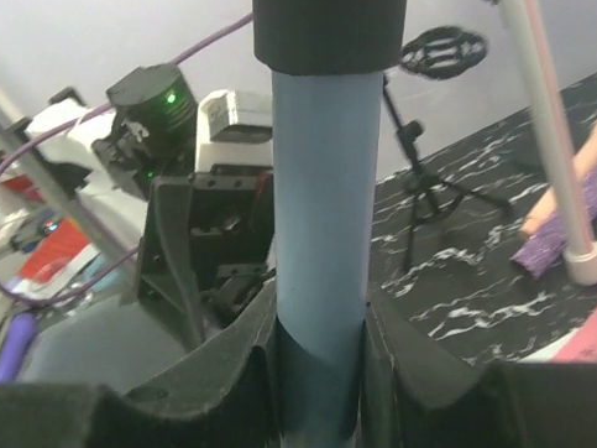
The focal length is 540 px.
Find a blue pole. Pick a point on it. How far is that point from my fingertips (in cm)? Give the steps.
Where the fingertips would meet: pixel (322, 287), depth ≈ 14.9 cm
Blue pole: pixel (326, 107), depth ≈ 8.6 cm
Forward = object depth - fingertip depth = 8.6 - 14.9 = -6.3 cm
Right of the fingertips ≈ 0.1 cm
Down from the fingertips ≈ -3.7 cm
Total distance = √(forward² + right² + down²) = √((-6.3)² + 0.1² + (-3.7)²) = 7.3 cm
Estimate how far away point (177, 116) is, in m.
0.407
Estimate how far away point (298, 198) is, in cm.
9.5
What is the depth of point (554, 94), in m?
0.444
